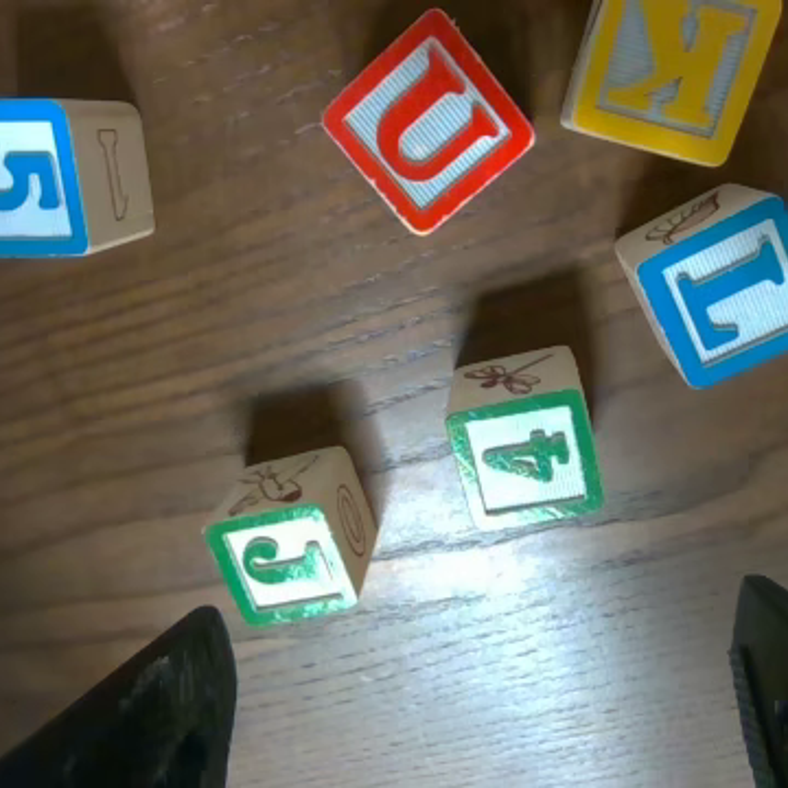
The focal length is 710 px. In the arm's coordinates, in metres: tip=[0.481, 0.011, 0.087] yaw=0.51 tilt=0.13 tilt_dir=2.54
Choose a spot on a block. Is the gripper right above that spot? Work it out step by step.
Block: pixel (427, 123)
Going straight down, the gripper lands at: (480, 460)
Error right in the image ~ -0.011 m
Error up in the image ~ 0.069 m
Image right, in the arm's axes = (cos(yaw), sin(yaw)) = (cos(0.51), sin(0.51)) = (0.873, 0.488)
Image up, in the arm's axes = (-sin(yaw), cos(yaw)) = (-0.488, 0.873)
Move = error right * image right + error up * image up = -0.011 * (0.873, 0.488) + 0.069 * (-0.488, 0.873) = (-0.043, 0.055) m
Target = tip + move = (0.481, 0.011) + (-0.043, 0.055) = (0.438, 0.066) m
Length of the move = sqrt((-0.043)**2 + 0.055**2) = 0.070 m
Lined up (within 0.02 m)? 0.070 >= 0.02, so no
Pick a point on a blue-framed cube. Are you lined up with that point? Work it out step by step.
Blue-framed cube: pixel (714, 261)
Going straight down, the gripper lands at: (480, 460)
Error right in the image ~ 0.045 m
Error up in the image ~ 0.044 m
Image right, in the arm's axes = (cos(yaw), sin(yaw)) = (cos(0.51), sin(0.51)) = (0.873, 0.488)
Image up, in the arm's axes = (-sin(yaw), cos(yaw)) = (-0.488, 0.873)
Move = error right * image right + error up * image up = 0.045 * (0.873, 0.488) + 0.044 * (-0.488, 0.873) = (0.018, 0.060) m
Target = tip + move = (0.481, 0.011) + (0.018, 0.060) = (0.499, 0.071) m
Length of the move = sqrt(0.018**2 + 0.060**2) = 0.063 m
Lined up (within 0.02 m)? 0.063 >= 0.02, so no
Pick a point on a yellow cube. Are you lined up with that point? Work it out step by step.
Yellow cube: pixel (670, 62)
Going straight down, the gripper lands at: (480, 460)
Error right in the image ~ 0.033 m
Error up in the image ~ 0.079 m
Image right, in the arm's axes = (cos(yaw), sin(yaw)) = (cos(0.51), sin(0.51)) = (0.873, 0.488)
Image up, in the arm's axes = (-sin(yaw), cos(yaw)) = (-0.488, 0.873)
Move = error right * image right + error up * image up = 0.033 * (0.873, 0.488) + 0.079 * (-0.488, 0.873) = (-0.010, 0.085) m
Target = tip + move = (0.481, 0.011) + (-0.010, 0.085) = (0.471, 0.096) m
Length of the move = sqrt((-0.010)**2 + 0.085**2) = 0.086 m
Lined up (within 0.02 m)? 0.086 >= 0.02, so no
